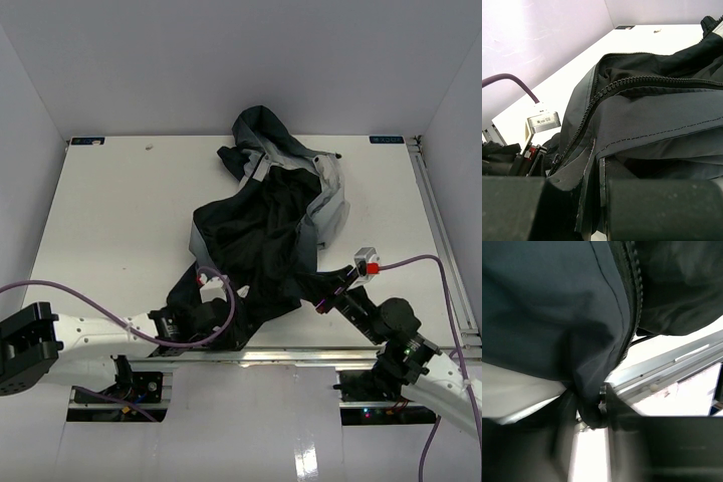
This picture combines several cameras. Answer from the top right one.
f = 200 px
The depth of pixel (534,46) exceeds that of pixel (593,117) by 62 centimeters.
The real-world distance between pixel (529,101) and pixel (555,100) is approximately 14 centimeters.
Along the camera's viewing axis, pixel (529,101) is 72 centimeters out.
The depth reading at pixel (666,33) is 69 centimeters.
